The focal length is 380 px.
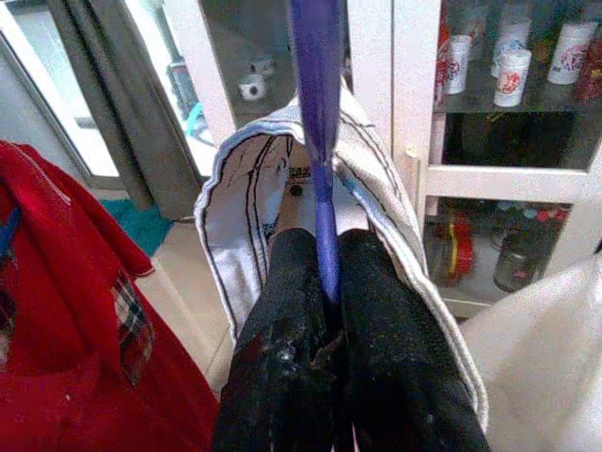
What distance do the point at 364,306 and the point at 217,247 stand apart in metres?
0.078

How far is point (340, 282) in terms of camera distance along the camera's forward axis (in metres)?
0.075

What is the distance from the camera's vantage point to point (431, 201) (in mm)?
769

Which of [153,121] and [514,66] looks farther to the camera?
[153,121]

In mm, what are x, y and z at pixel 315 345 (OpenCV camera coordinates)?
(3, 21, 64)

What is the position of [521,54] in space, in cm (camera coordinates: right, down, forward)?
(34.9, -26.1, 59.4)

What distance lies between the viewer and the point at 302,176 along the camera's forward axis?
138 millimetres

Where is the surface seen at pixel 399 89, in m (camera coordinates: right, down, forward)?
(0.155, -0.203, 0.587)

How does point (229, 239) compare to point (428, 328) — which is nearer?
point (428, 328)

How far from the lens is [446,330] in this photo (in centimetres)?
7.1

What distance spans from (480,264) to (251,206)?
34.70 inches

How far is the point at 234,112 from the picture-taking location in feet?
2.594

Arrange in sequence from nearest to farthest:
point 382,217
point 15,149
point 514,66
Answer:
1. point 382,217
2. point 15,149
3. point 514,66

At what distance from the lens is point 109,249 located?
457 millimetres

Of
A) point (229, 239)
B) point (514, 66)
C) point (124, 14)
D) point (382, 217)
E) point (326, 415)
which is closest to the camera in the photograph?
point (326, 415)

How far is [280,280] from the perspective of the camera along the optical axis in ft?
0.239

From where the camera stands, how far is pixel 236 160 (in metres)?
0.114

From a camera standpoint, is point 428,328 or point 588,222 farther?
point 588,222

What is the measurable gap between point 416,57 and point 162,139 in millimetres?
923

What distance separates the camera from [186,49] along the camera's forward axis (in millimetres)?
654

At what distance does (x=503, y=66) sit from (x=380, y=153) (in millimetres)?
615

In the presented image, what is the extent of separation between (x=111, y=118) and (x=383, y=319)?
1369 millimetres

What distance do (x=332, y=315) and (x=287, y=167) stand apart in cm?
7.3
